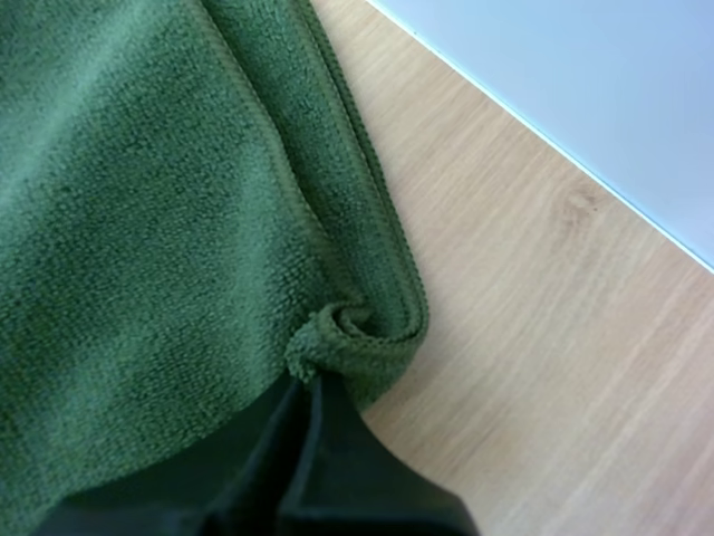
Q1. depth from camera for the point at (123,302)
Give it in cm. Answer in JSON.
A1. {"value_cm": 13.4}

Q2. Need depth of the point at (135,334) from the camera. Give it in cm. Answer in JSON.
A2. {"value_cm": 13.1}

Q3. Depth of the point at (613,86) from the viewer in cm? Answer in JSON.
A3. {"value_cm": 14.8}

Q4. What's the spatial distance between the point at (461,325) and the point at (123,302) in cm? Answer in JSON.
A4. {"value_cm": 10.5}

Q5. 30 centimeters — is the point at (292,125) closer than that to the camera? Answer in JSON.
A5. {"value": true}

